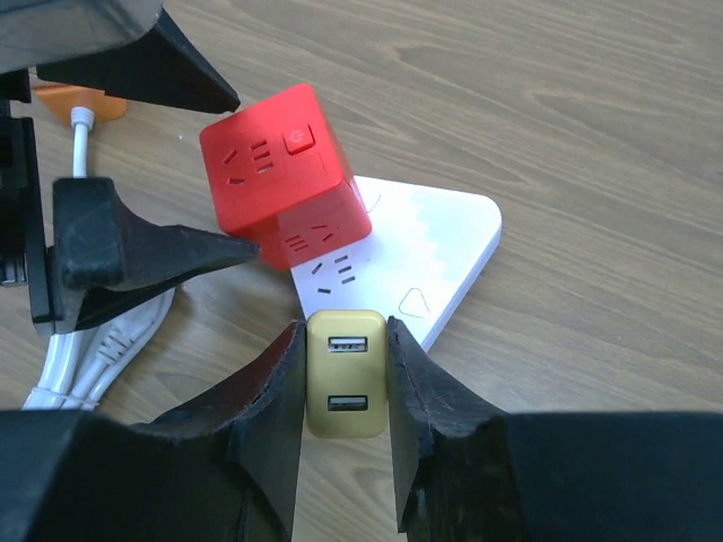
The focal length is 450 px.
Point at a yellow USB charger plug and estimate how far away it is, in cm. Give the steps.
Pixel: (346, 373)
Endpoints: (346, 311), (346, 438)
Span in the image = 438 − 311 = 127 px
Physical span ≈ 3.9 cm
Distance from the camera = focal length × physical span ÷ span in the image = 450 × 3.9 ÷ 127 = 13.8 cm
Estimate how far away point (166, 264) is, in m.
0.137
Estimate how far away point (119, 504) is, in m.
0.038
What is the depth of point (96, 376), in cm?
23.3
